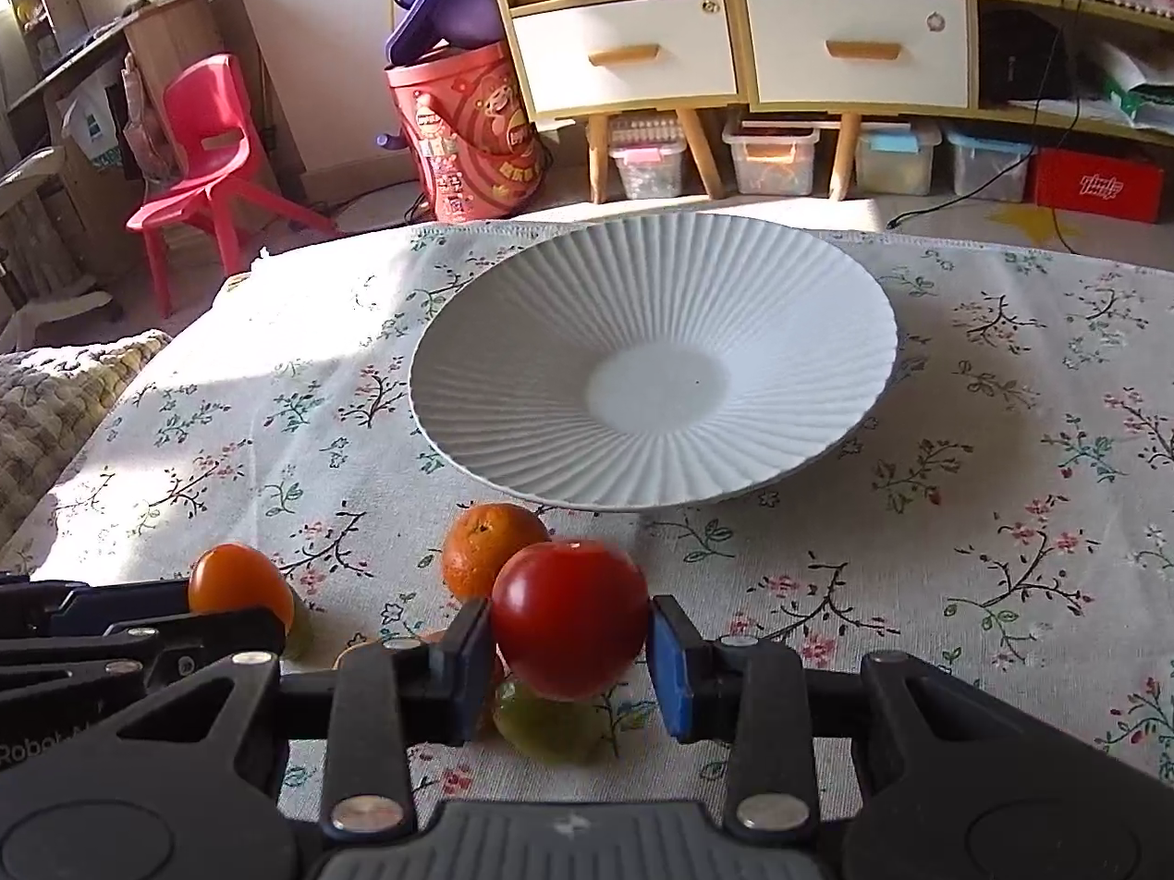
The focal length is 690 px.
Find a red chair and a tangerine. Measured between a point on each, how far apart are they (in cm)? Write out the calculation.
Red chair: pixel (205, 140), depth ≈ 132.9 cm
Tangerine: pixel (490, 532), depth ≈ 23.3 cm
Offset in the image plane ≈ 112.3 cm
Depth offset = 132.9 − 23.3 = 109.6 cm
Total distance = √(offset in the image plane² + depth offset²) = √(112.3² + 109.6²) = 156.9 cm
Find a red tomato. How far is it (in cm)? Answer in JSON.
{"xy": [570, 618], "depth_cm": 13.0}
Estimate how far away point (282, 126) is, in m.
1.586
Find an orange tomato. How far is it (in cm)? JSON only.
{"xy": [238, 582], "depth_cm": 17.3}
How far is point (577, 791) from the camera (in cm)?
19.1
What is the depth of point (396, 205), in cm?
147.7
